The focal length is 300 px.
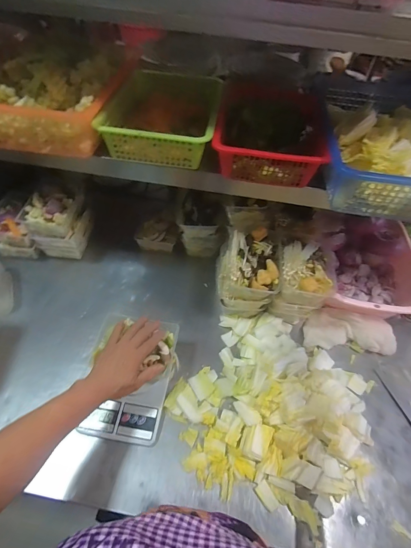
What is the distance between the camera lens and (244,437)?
56.0 cm

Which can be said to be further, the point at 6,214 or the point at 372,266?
the point at 372,266

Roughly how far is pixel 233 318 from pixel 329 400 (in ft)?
0.870

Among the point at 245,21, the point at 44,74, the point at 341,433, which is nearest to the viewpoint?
the point at 245,21

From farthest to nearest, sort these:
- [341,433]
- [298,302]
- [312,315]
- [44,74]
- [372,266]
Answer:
[372,266], [312,315], [298,302], [341,433], [44,74]

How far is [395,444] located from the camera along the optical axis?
0.599 meters

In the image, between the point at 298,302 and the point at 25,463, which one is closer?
the point at 25,463

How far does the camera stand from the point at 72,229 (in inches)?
29.82

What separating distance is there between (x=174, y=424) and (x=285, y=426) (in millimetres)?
211

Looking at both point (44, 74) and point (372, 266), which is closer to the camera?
point (44, 74)

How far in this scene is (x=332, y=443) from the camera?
1.813 feet

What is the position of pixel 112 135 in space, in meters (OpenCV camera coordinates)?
(-0.157, -0.233, 0.504)

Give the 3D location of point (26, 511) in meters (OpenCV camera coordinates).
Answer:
(-0.399, 0.532, 0.670)

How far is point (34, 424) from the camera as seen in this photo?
38.8 cm

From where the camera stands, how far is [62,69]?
1.687 feet

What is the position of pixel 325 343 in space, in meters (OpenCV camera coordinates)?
(0.279, 0.161, 0.699)

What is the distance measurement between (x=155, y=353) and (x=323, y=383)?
34.6 cm

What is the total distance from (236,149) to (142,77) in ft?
1.021

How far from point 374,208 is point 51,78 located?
0.568 m

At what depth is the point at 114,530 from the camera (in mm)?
250

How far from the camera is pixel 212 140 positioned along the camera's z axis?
492 millimetres

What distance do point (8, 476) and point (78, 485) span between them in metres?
0.245

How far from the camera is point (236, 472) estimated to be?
536 mm
